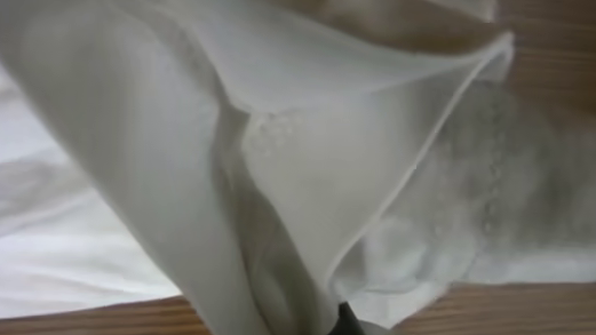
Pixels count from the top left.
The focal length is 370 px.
Q1. Check whether the distance from the camera to the spot at <340, 221> exceeds 40 centimeters.
A1. no

Q2. Would you say the spot at <193, 22> lies more than 7 centimeters from where the camera is?
A2. yes

Q3. How far is the spot at <89, 120> from me, looking through this camera? Tell me briefly.
A3. Maybe 16.5 centimeters.

Q4. camera to the spot at <285, 160> distance pls
Tell me briefly.
A4. Approximately 17.0 centimeters.

